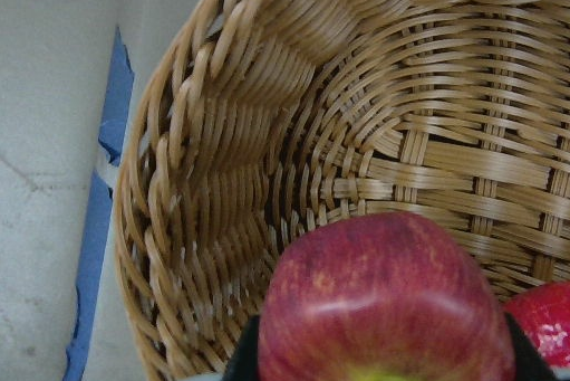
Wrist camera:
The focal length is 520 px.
In the camera on the hand, the apple located at (x=384, y=324) is how much up or down from the gripper center line? Reply in plain English.
=> The up/down offset of the apple located at (x=384, y=324) from the tool axis, in the tool frame, is 2.4 cm up.
